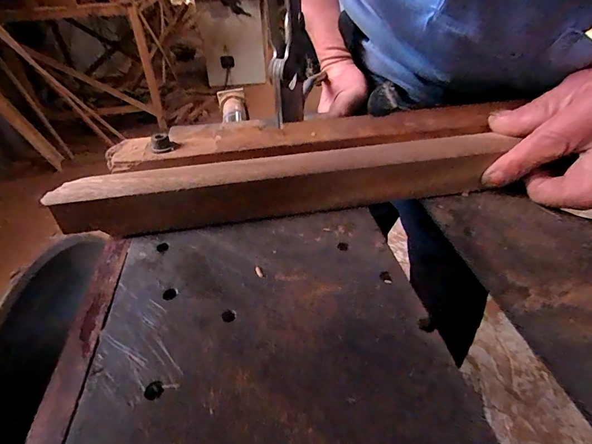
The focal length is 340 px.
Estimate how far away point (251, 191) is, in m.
0.218
